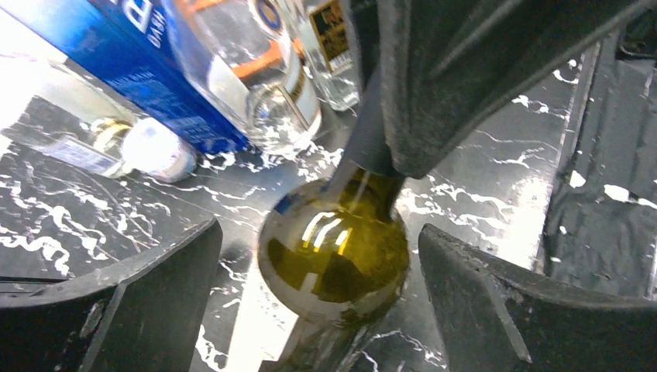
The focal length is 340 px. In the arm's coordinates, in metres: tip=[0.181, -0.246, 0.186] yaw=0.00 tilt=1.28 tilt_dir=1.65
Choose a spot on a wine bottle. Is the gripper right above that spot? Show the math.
Wine bottle: pixel (334, 243)
Going straight down, the gripper lands at: (317, 229)
Gap right in the image ≈ 0.011 m
Gap up in the image ≈ -0.011 m
Image right, in the arm's axes = (cos(yaw), sin(yaw)) = (cos(0.00), sin(0.00)) = (1.000, 0.000)
Image up, in the arm's axes = (-sin(yaw), cos(yaw)) = (0.000, 1.000)
Move = gap right × image right + gap up × image up = 0.011 × (1.000, 0.000) + (-0.011) × (0.000, 1.000) = (0.011, -0.011) m
Goal = tip + move = (0.181, -0.246) + (0.011, -0.011) = (0.192, -0.257) m
Length of the move = √(0.011² + (-0.011)²) = 0.016 m
Lined up (within 0.02 m)? 0.016 < 0.02, so yes
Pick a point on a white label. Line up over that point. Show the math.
White label: pixel (69, 150)
Going straight down, the gripper lands at: (317, 229)
Gap right in the image ≈ -0.296 m
Gap up in the image ≈ 0.127 m
Image right, in the arm's axes = (cos(yaw), sin(yaw)) = (cos(0.00), sin(0.00)) = (1.000, 0.000)
Image up, in the arm's axes = (-sin(yaw), cos(yaw)) = (0.000, 1.000)
Move = gap right × image right + gap up × image up = -0.296 × (1.000, 0.000) + 0.127 × (0.000, 1.000) = (-0.296, 0.127) m
Goal = tip + move = (0.181, -0.246) + (-0.296, 0.127) = (-0.115, -0.119) m
Length of the move = √((-0.296)² + 0.127²) = 0.322 m
Lined up before moving (within 0.02 m)? 0.322 ≥ 0.02, so no
